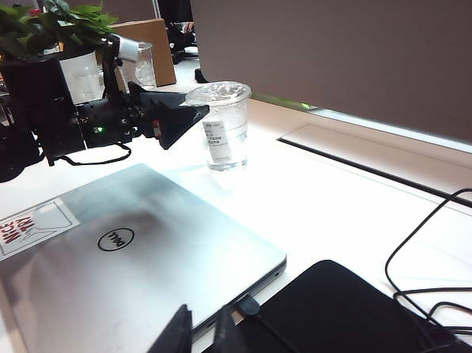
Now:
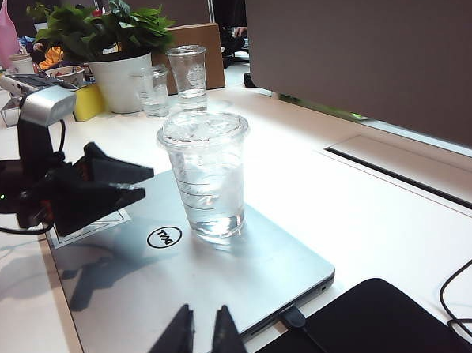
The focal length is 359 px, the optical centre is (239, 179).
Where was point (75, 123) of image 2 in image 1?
hidden
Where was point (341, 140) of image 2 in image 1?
[291, 130]
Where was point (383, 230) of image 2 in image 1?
[332, 214]
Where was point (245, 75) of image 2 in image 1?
[196, 70]
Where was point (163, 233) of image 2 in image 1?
[114, 235]
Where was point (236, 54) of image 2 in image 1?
[186, 49]
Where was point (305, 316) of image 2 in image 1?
[260, 303]
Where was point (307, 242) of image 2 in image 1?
[261, 232]
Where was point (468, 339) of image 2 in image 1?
[411, 309]
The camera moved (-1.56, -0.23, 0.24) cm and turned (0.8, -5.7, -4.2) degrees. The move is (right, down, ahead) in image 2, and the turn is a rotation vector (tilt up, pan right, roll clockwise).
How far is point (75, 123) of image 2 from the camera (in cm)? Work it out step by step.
In image 1: hidden, so can't triangulate
Depth ≈ 90.5 cm
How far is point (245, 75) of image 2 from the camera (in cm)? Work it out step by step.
In image 1: (196, 70)
Lens distortion: small
With the camera's turn undone = (196, 70) rotated by (-0.8, 5.7, 4.2) degrees = (240, 75)
Disparity in x = 240 - 245 = -5 px, too small to triangulate
Depth ≈ 109.1 cm
